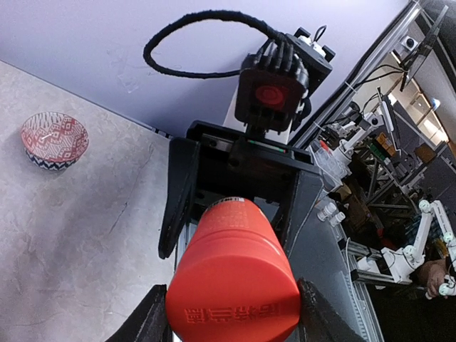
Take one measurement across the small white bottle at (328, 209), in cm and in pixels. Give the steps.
Actual size ≈ 6.5 cm
Edge pixels: (319, 219), (334, 204)
Size in pixels = √((334 − 319)² + (219 − 204)²) = 21 px
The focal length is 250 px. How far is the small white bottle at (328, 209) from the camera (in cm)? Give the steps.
Depth = focal length × actual size / size in pixels = 250 × 6.5 / 21 = 77.4 cm
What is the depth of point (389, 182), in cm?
313.4
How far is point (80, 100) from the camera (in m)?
0.499
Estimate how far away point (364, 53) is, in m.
0.564
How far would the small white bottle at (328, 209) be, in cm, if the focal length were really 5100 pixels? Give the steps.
Depth = focal length × actual size / size in pixels = 5100 × 6.5 / 21 = 1578.6 cm
